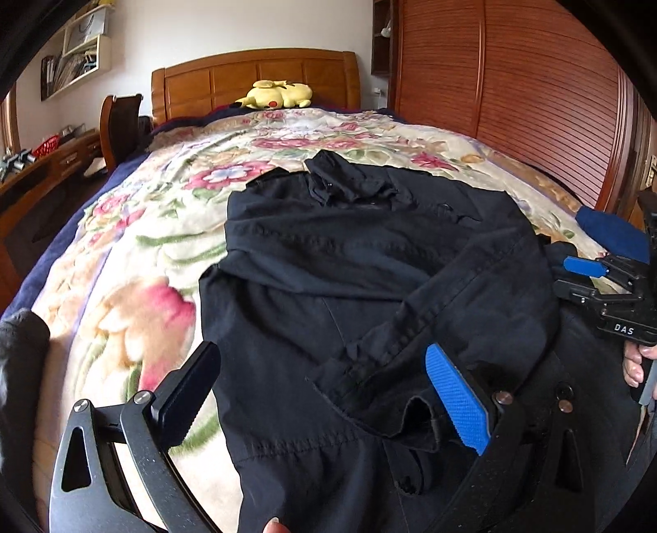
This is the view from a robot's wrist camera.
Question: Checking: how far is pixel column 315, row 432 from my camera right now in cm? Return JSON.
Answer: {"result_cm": 13.0}

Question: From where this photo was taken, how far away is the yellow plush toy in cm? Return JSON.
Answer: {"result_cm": 121.6}

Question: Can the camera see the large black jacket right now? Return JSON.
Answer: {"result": true}

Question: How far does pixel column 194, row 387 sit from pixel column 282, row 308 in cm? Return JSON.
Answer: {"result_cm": 13.3}

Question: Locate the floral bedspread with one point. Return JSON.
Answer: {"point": [136, 254]}

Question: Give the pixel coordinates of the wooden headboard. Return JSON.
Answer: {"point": [251, 78]}

